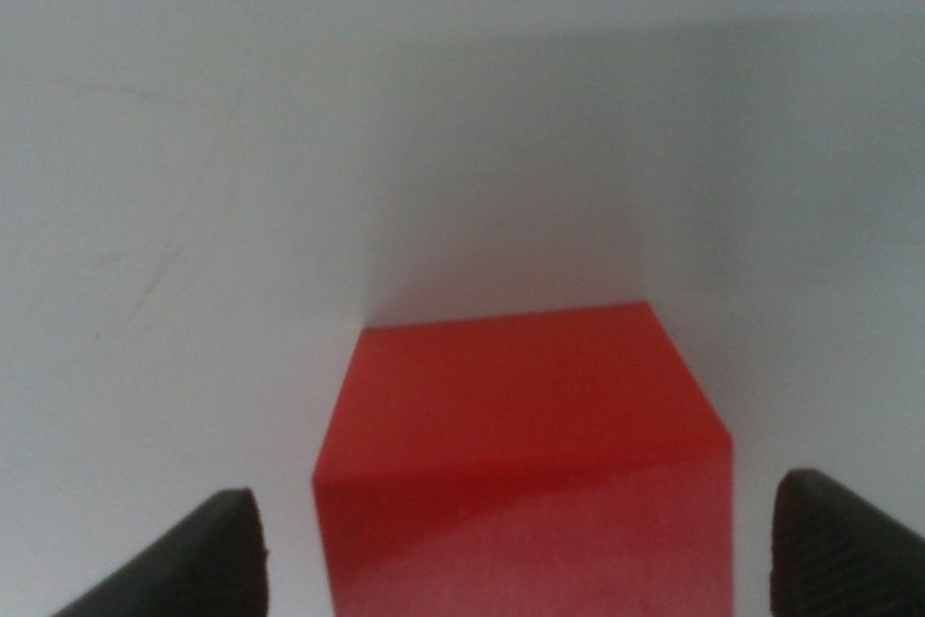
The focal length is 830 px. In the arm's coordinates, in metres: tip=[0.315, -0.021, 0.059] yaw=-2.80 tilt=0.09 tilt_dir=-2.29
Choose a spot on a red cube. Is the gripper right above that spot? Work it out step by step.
Red cube: pixel (527, 483)
Spot straight below the gripper: (525, 550)
Offset right in the image ≈ -0.001 m
Offset up in the image ≈ 0.021 m
Image right, in the arm's axes = (cos(yaw), sin(yaw)) = (cos(-2.80), sin(-2.80)) = (-0.942, -0.335)
Image up, in the arm's axes = (-sin(yaw), cos(yaw)) = (0.335, -0.942)
Move = offset right · image right + offset up · image up = -0.001 · (-0.942, -0.335) + 0.021 · (0.335, -0.942) = (0.008, -0.019) m
Goal = tip + move = (0.315, -0.021) + (0.008, -0.019) = (0.323, -0.040) m
Length of the move = √(0.008² + (-0.019)²) = 0.021 m
Lined up (within 0.02 m)? 0.021 ≥ 0.02, so no
